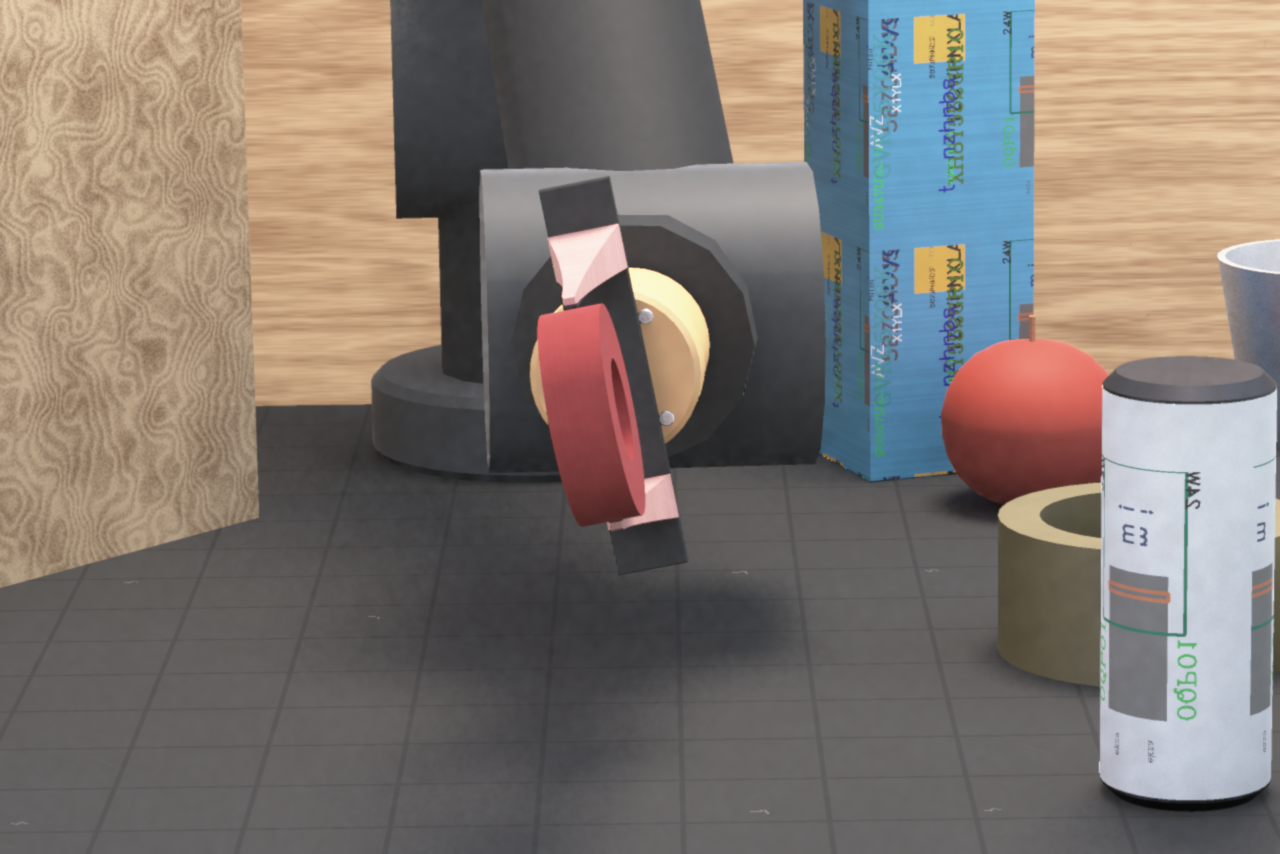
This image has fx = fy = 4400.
Of the two, the spot at column 1167, row 387 and the spot at column 222, row 136, which one is farther back? Reply in plain English.
Answer:
It would be the spot at column 222, row 136.
Camera-to-can at column 1187, row 582 range? Reply in plain English.
Answer:
Looks like 1.34 metres.
Does the spot at column 624, row 261 appear deeper in the image than the spot at column 224, row 371?
Answer:
No
what is distance of the spot at column 935, row 598 to the camera
Reply in plain English.
Answer:
1.61 metres, roughly.
Which sits closer to the camera, the spot at column 618, row 26 or the spot at column 1123, row 370, in this frame? Reply in plain English.
Answer:
The spot at column 1123, row 370, I think.
